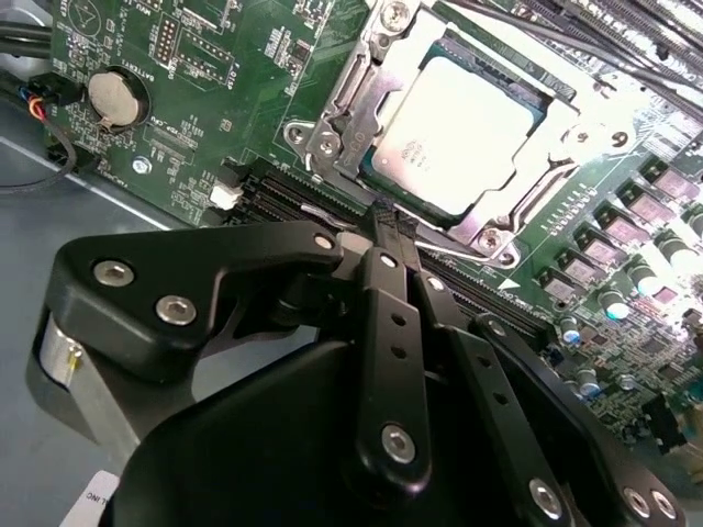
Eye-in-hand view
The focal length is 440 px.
Are the camera and the surface at (x=654, y=380) separated by more than 100 mm? (Y/N)
Y
camera to the surface at (x=698, y=235) distance pls
[mm]
approximately 148 mm
Estimate how far the surface at (x=654, y=380) lies from the surface at (x=698, y=235) in the physical scene. [mm]
approximately 75 mm
Hey, which is nearer the camera, the surface at (x=300, y=78) or the surface at (x=548, y=51)?
the surface at (x=548, y=51)
